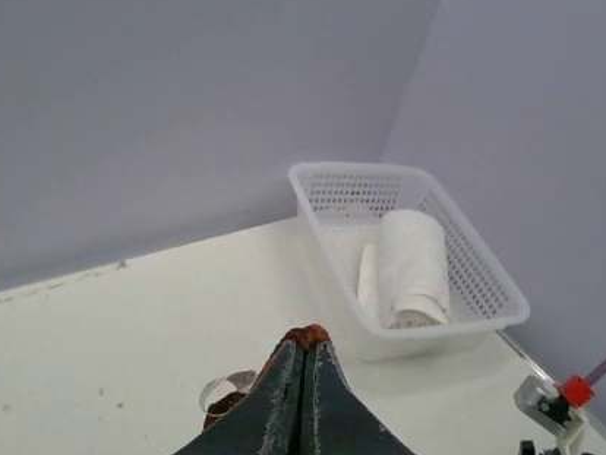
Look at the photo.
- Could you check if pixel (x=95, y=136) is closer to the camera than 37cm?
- No
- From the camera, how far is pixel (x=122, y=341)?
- Pixel (x=122, y=341) sits about 68.4cm away.
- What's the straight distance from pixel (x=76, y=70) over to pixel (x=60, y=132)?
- Close to 7.2cm.
